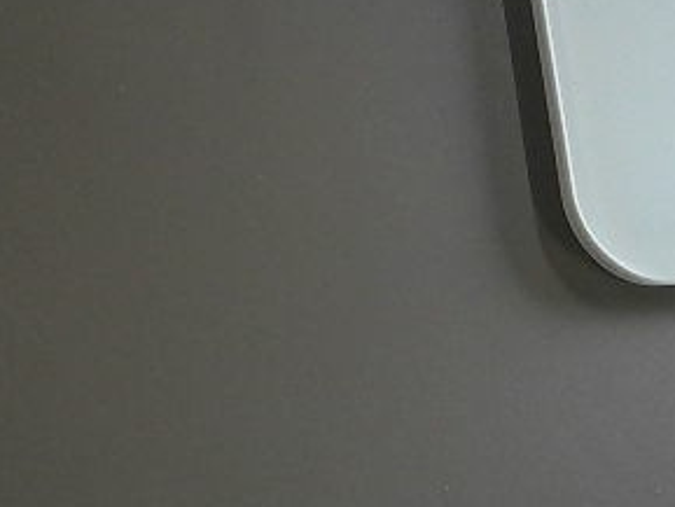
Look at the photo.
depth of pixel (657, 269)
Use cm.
39.0 centimeters.
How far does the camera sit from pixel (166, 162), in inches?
13.8 inches.
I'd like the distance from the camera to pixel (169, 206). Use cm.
34.7 centimeters.
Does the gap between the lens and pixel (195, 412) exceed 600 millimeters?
No.
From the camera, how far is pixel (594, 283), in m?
0.384 meters.
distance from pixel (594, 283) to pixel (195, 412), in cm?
14.8 centimeters.
